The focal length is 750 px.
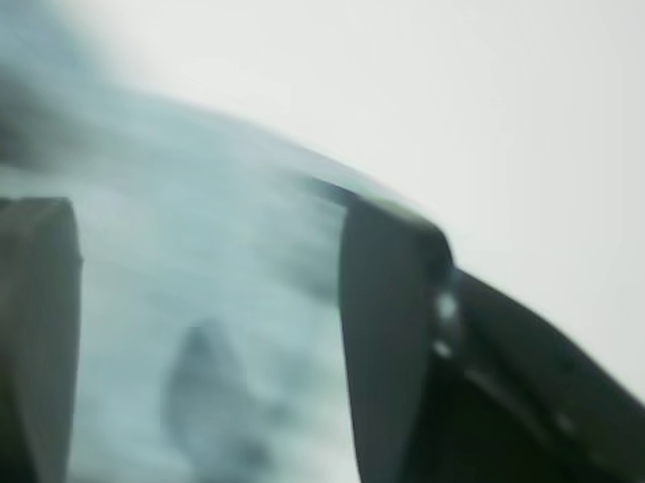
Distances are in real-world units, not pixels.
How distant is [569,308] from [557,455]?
20.3 centimetres

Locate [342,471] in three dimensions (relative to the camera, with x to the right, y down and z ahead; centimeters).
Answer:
(0.6, 7.0, 22.2)

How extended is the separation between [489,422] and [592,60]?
238 millimetres

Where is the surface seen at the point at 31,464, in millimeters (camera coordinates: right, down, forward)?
(-35, 27, 84)

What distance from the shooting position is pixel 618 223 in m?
0.274

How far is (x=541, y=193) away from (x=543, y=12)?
67mm

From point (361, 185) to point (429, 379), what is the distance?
16.4 cm

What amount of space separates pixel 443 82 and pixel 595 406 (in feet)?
0.680

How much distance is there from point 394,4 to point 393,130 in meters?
0.046

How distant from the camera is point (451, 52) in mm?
269

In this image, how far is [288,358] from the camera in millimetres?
224

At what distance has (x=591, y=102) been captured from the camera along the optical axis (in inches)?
11.09

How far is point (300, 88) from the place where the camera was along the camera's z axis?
0.246m

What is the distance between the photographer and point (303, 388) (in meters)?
0.224

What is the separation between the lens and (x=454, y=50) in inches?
10.61

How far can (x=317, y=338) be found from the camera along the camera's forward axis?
0.229m

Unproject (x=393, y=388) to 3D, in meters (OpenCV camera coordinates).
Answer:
(0.009, 0.019, 0.094)

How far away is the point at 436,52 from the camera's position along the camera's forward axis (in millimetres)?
267
